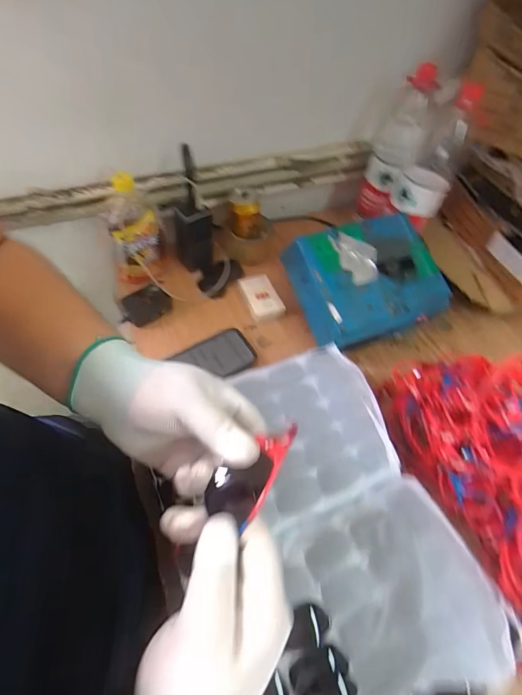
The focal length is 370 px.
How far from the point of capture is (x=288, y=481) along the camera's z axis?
0.442 metres

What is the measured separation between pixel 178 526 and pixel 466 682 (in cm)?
31.9

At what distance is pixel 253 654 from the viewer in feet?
0.679

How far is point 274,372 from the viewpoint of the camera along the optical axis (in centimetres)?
51.5

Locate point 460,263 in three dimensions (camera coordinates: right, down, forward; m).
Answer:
(0.401, -0.172, 0.745)

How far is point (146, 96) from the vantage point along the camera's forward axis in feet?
1.827

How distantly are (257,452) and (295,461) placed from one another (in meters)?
0.220

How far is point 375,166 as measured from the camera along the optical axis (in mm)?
718

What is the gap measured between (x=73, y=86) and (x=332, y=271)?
19.56 inches

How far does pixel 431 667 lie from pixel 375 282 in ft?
1.544

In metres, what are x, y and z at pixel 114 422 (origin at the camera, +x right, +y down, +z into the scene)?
(-0.106, 0.053, 0.268)

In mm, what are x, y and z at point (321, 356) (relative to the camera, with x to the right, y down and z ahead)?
(86, 12, 532)

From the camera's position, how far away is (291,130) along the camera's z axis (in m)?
0.710

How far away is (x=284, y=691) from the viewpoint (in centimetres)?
34.6

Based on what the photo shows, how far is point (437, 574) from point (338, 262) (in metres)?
0.432

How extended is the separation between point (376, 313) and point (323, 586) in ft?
1.222

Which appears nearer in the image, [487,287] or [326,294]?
[326,294]

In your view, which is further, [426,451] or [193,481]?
[426,451]

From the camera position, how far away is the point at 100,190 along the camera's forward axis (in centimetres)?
59.8

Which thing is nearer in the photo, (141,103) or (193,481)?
(193,481)

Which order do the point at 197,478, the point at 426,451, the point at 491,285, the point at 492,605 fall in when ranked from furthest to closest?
the point at 491,285 → the point at 426,451 → the point at 492,605 → the point at 197,478

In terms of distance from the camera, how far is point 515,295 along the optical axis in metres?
0.734

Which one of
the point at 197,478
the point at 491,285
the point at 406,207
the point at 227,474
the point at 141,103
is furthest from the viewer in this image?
the point at 491,285
